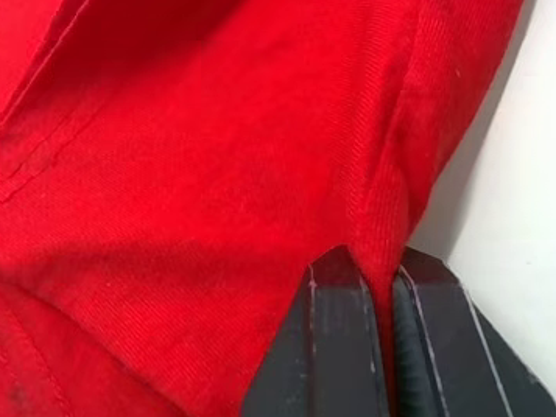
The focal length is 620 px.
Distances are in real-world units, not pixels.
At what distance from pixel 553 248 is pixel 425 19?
4.4 centimetres

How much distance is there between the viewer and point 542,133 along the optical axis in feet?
0.333

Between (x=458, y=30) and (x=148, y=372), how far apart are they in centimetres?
7.7

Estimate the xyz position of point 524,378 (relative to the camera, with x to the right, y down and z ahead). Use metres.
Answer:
(0.026, 0.018, 0.063)

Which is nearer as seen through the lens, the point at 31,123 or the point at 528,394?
the point at 528,394

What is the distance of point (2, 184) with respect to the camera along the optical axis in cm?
14.3

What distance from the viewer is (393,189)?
0.094 metres

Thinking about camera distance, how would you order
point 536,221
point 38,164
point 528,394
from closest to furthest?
point 528,394
point 536,221
point 38,164

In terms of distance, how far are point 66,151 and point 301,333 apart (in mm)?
90

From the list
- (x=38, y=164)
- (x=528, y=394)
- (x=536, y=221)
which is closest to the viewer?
(x=528, y=394)

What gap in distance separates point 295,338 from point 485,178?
0.049 m

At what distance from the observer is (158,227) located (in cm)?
11.4

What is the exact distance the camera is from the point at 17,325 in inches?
4.75

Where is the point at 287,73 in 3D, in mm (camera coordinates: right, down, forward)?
(2, -27, 124)

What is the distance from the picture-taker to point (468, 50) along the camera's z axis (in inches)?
4.09

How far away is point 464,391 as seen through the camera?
6.2 centimetres

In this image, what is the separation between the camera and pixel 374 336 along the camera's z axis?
6.9 centimetres

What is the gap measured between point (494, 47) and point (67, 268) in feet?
0.292

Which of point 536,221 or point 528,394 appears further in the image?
point 536,221

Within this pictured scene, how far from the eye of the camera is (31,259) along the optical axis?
12.4cm

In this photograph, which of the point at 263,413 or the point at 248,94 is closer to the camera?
the point at 263,413

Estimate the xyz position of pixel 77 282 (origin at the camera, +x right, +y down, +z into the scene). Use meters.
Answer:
(-0.038, 0.014, 0.117)

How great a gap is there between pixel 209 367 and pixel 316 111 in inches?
2.01
